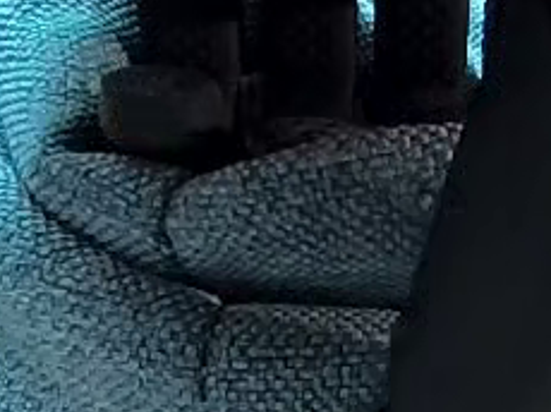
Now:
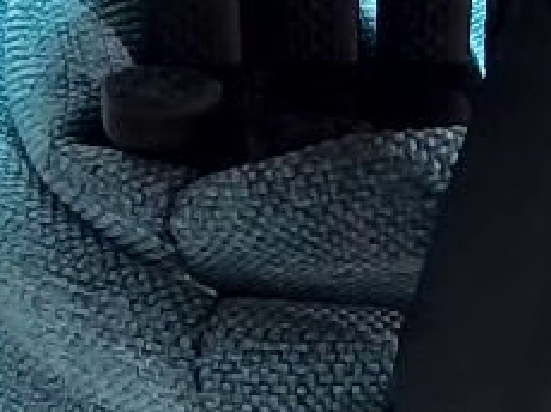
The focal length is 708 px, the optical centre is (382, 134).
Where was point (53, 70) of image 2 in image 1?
moved
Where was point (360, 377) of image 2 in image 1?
moved
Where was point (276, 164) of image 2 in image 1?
on the gripper
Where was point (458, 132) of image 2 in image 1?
on the gripper
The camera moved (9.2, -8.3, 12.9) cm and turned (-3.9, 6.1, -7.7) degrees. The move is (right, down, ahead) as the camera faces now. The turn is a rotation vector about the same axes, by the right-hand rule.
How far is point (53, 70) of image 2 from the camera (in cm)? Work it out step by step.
Same point in image 1: it moved, so can't triangulate
Depth ≈ 8.1 cm
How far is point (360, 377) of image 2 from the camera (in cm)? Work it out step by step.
Same point in image 1: it moved, so can't triangulate
Depth ≈ 7.3 cm
